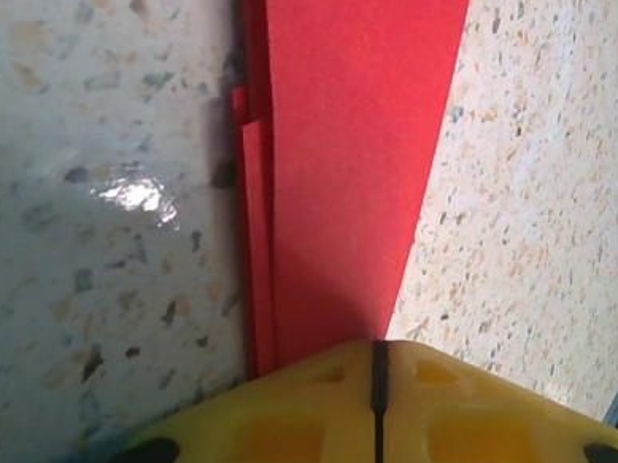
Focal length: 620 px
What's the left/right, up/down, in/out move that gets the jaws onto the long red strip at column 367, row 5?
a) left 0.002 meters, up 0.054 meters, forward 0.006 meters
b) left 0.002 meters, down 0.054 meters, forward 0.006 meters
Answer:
a
